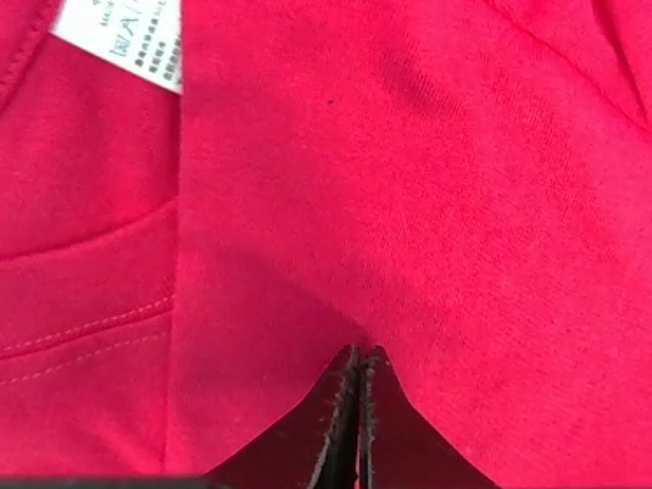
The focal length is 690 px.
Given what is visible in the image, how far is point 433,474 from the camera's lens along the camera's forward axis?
83 mm

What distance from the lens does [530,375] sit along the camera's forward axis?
0.502 ft

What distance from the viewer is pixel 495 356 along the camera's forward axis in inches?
5.92

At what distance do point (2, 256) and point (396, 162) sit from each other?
80 millimetres

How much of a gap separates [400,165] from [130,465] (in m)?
0.090

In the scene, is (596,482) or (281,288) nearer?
(281,288)

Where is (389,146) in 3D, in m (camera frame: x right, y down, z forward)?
(0.013, -0.019, 0.135)

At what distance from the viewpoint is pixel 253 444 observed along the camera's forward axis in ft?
0.314

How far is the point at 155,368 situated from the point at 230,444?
2.4 centimetres

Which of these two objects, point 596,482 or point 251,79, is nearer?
point 251,79

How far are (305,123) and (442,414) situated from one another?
73 mm

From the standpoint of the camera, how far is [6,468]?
15.3cm

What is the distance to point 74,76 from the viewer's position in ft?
0.426

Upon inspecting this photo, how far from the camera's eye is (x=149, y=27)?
12.7 cm

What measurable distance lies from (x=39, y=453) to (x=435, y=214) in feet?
0.328

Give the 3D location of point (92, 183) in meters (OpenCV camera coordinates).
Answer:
(-0.044, -0.011, 0.136)

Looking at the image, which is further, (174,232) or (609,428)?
(609,428)

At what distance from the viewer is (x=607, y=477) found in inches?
6.50

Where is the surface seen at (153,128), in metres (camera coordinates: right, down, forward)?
(-0.032, -0.021, 0.133)

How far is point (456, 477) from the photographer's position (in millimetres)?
81

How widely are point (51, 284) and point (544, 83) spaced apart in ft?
0.344
